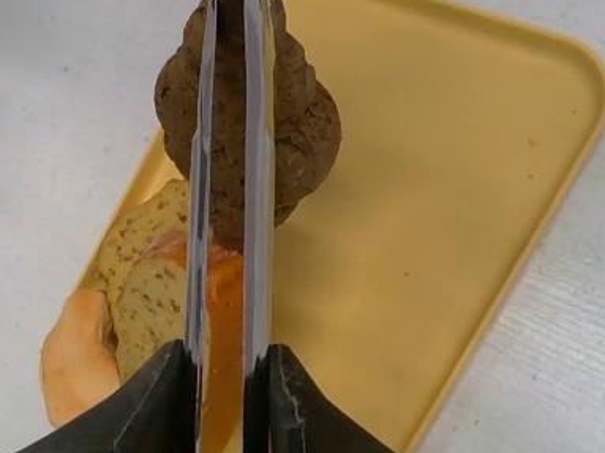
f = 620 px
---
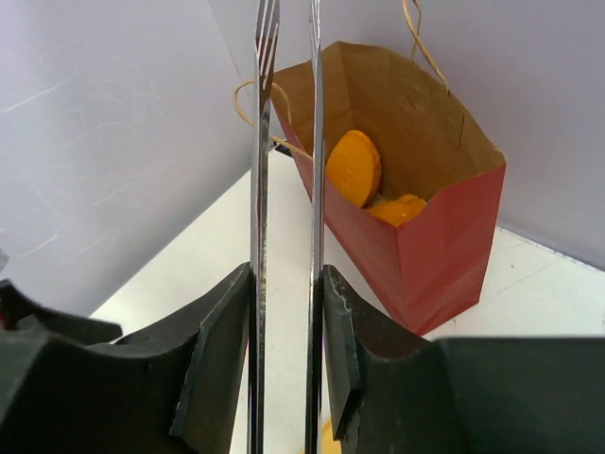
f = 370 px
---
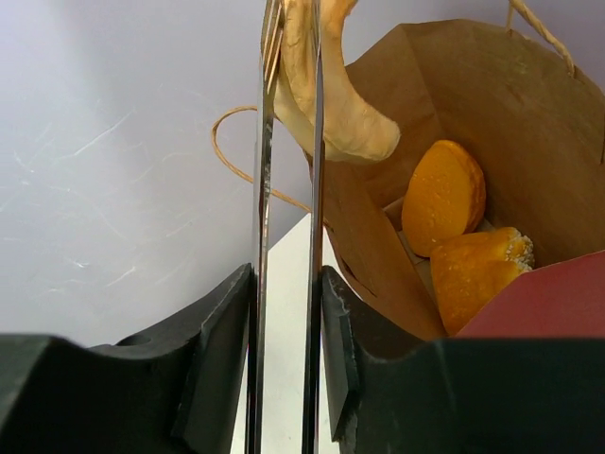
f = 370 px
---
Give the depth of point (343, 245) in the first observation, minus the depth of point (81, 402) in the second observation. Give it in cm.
29.2 cm
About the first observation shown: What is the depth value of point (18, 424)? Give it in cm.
About 38.3 cm
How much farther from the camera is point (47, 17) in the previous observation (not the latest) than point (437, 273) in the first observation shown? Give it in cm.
18.2 cm
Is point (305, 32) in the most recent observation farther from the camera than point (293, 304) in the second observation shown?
No
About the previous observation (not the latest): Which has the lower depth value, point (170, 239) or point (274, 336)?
Point (274, 336)
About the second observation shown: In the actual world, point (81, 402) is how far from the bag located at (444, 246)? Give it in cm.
About 36.2 cm
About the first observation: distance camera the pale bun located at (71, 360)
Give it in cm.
About 32.6 cm
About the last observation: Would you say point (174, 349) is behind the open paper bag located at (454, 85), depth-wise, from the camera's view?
No
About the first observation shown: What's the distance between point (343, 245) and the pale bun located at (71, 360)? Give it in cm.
About 16.1 cm
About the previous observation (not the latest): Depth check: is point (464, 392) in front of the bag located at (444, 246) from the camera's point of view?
Yes
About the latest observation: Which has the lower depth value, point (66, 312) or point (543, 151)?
Point (543, 151)
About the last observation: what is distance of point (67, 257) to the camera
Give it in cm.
About 57.7 cm
